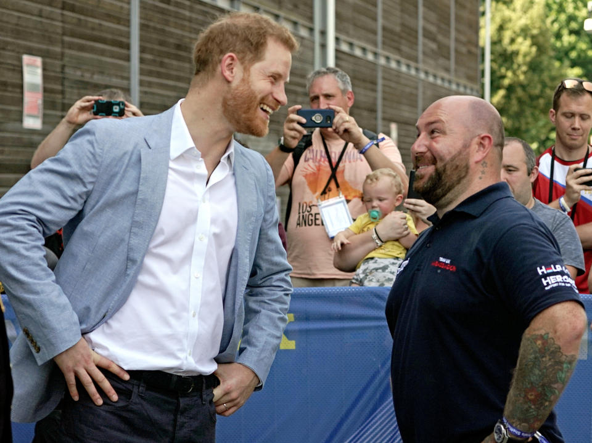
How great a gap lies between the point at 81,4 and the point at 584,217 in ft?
17.2

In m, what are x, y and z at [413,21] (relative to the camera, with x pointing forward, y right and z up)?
(16.34, 2.37, 4.03)

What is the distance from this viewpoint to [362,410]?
4766 mm

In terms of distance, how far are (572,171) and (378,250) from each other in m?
1.42

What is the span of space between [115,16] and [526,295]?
7.05 metres

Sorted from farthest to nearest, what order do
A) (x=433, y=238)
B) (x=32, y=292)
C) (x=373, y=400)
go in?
1. (x=373, y=400)
2. (x=433, y=238)
3. (x=32, y=292)

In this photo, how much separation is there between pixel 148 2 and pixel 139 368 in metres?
7.18

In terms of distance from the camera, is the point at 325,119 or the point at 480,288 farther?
the point at 325,119

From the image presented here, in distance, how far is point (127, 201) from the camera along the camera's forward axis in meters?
2.63

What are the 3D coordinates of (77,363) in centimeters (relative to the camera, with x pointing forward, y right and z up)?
(252, -68, -44)

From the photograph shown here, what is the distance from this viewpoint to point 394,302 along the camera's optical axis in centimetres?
313

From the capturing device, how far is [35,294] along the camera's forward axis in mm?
2461

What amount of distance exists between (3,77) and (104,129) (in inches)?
198

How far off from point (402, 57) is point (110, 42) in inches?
339

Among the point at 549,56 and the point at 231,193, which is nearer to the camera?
the point at 231,193

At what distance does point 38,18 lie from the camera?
7.56 metres

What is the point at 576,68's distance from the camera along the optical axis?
37.6 meters

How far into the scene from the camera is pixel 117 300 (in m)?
2.59

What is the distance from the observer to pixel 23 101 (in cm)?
743

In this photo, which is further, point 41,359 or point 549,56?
point 549,56

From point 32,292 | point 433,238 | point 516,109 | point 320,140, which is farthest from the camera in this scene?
point 516,109

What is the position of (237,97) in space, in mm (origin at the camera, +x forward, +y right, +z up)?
(2779, -202, 428)

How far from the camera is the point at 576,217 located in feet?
18.5
